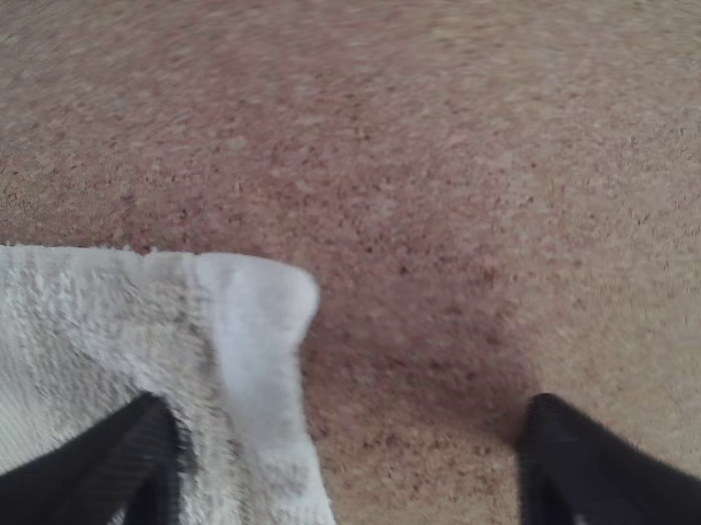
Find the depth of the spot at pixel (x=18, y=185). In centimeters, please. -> 9.5 cm
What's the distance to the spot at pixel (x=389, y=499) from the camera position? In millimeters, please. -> 108 mm
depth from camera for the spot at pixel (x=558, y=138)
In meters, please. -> 0.091 m
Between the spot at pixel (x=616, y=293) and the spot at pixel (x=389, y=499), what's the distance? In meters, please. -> 0.056 m
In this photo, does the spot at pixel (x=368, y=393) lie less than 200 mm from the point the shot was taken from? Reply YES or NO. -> YES
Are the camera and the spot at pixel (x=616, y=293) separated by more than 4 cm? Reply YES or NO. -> YES
